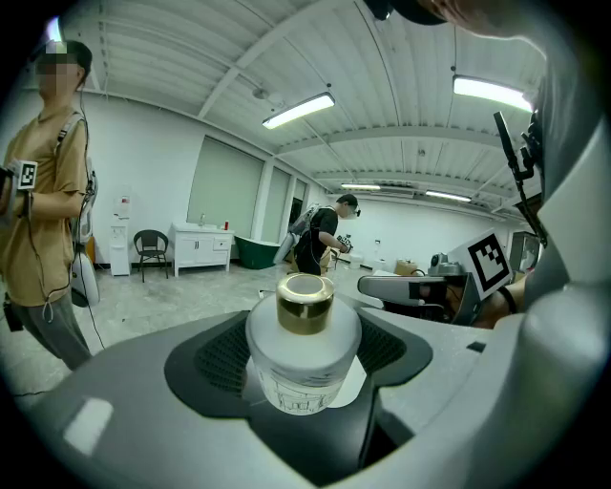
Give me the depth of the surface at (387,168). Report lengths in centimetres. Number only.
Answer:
306.0
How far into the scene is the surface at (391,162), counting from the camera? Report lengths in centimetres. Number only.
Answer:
273.3
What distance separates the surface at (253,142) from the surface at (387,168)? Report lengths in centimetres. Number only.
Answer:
316.4
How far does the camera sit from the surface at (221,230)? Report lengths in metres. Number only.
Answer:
2.323
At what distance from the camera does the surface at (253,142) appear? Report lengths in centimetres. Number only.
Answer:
256.9
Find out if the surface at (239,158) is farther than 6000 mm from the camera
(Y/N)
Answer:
N
